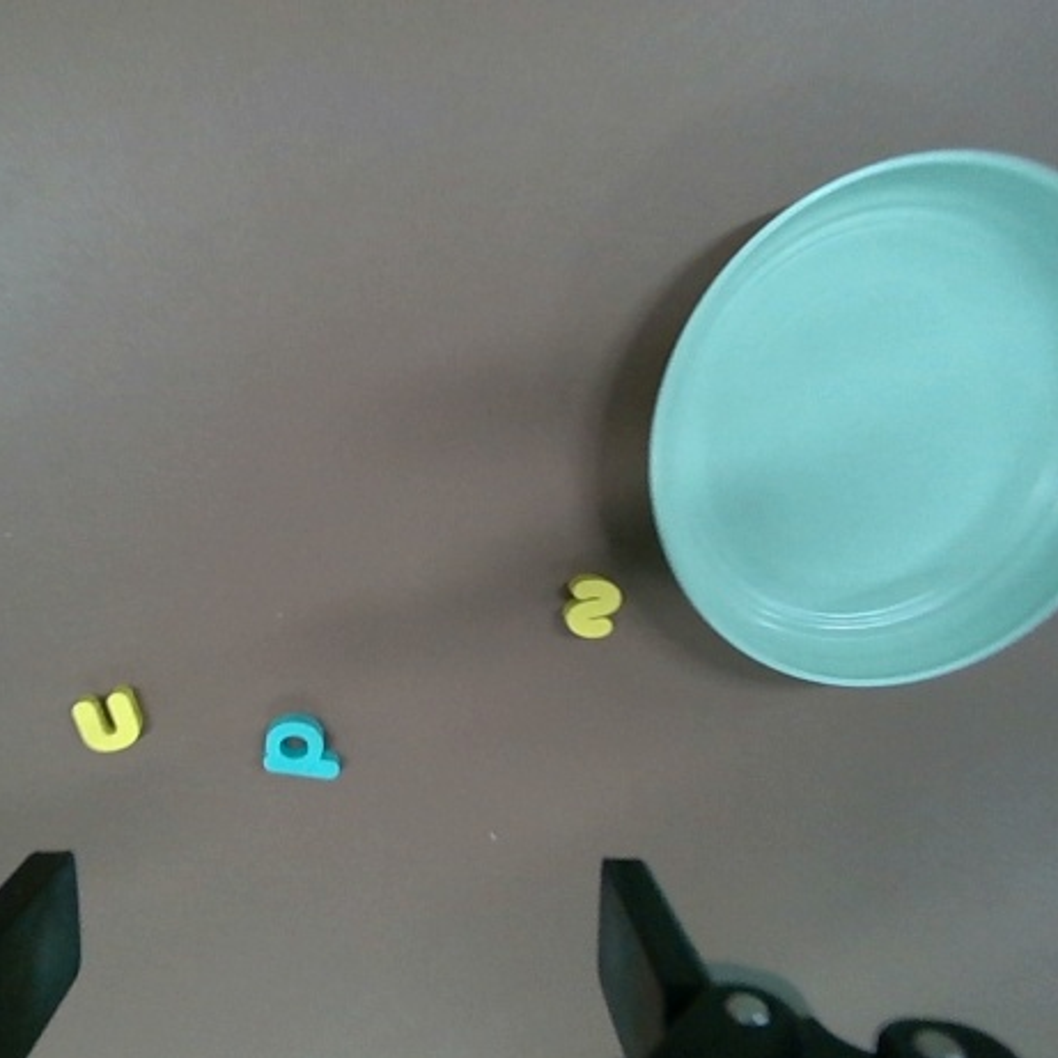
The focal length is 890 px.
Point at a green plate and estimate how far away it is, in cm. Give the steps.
Location: (891, 441)
Opposite edges: (891, 161), (891, 682)
Apparent size = 682 - 161 = 521 px
Actual size: about 19.7 cm
Distance from the camera = focal length * actual size / apparent size = 890 * 19.7 / 521 = 33.7 cm
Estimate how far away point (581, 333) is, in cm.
33.0
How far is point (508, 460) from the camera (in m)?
0.342
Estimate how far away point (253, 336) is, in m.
0.323
